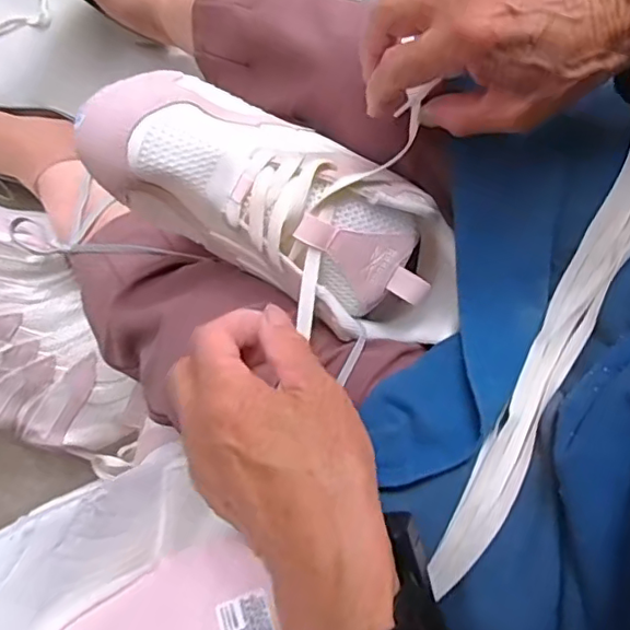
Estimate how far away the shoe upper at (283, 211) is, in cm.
37.2
